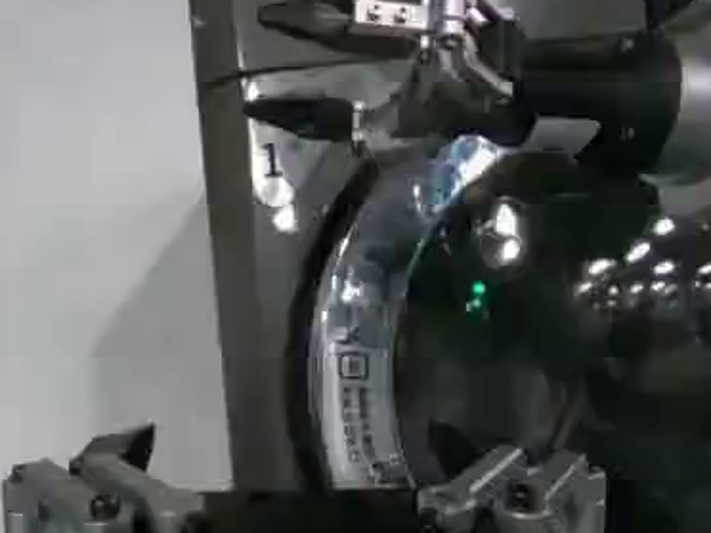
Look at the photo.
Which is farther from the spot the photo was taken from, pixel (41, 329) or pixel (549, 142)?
pixel (41, 329)
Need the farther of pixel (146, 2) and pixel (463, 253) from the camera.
pixel (146, 2)
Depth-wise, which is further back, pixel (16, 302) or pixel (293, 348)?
pixel (16, 302)
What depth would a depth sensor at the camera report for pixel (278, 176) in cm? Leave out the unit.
58.4
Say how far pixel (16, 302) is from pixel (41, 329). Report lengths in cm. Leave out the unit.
8.0
